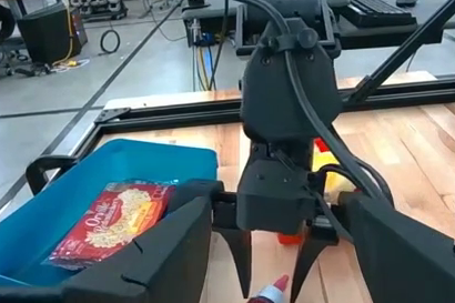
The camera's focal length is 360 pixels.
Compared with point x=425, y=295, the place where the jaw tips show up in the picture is higher.
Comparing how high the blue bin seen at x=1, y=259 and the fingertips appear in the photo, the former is lower.
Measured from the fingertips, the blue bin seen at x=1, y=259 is 419 millimeters away.
